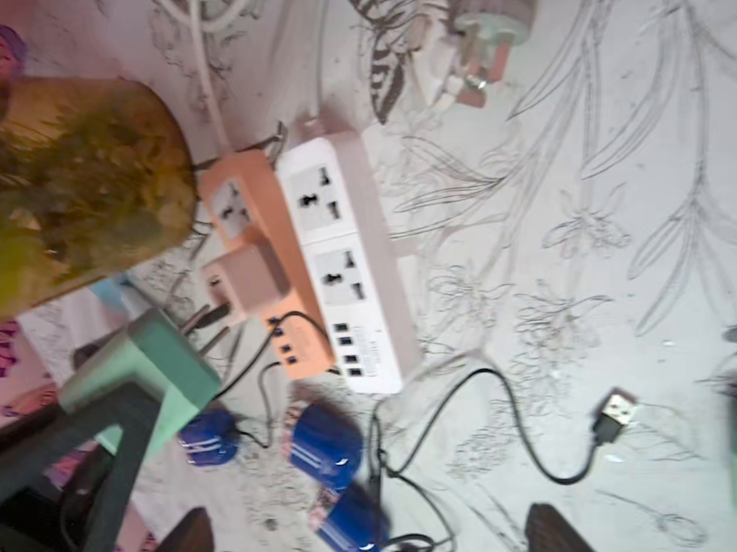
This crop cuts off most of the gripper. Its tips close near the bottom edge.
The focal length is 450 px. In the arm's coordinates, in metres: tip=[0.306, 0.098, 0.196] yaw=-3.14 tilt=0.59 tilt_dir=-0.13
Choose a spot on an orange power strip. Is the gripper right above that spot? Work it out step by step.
Orange power strip: at (240, 188)
Going straight down, the gripper lands at: (568, 261)
Error right in the image ≈ -0.210 m
Error up in the image ≈ 0.018 m
Image right, in the arm's axes = (cos(yaw), sin(yaw)) = (cos(-3.14), sin(-3.14)) = (-1.000, -0.002)
Image up, in the arm's axes = (-sin(yaw), cos(yaw)) = (0.002, -1.000)
Move = error right × image right + error up × image up = -0.210 × (-1.000, -0.002) + 0.018 × (0.002, -1.000) = (0.210, -0.018) m
New position = tip + move = (0.306, 0.098) + (0.210, -0.018) = (0.516, 0.080) m
Distance to move = √(0.210² + (-0.018)²) = 0.211 m
Lined up (within 0.02 m)? 0.211 ≥ 0.02, so no
